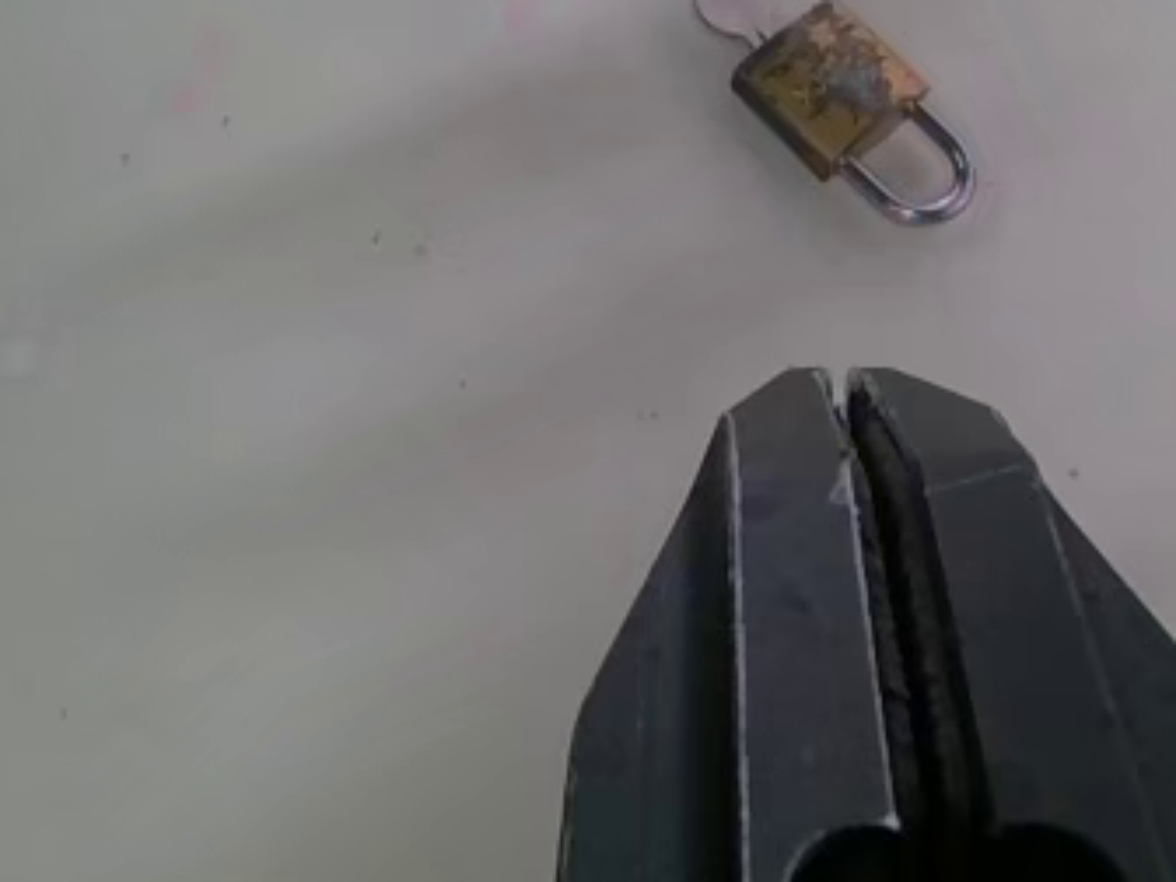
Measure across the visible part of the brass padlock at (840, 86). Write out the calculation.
Real span ≈ 2.2 cm
Opposite edges: (784, 143), (885, 42)
Span in the image = √((885 − 784)² + (143 − 42)²) = 143 px
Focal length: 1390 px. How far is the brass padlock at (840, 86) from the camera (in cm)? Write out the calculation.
Distance = focal length × real span / span in the image = 1390 × 2.2 / 143 = 21.4 cm
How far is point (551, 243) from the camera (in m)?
0.192
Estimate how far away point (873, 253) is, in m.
0.196
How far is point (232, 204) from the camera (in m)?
0.190
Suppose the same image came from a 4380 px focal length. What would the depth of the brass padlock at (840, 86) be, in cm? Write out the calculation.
Distance = focal length × real span / span in the image = 4380 × 2.2 / 143 = 67.4 cm
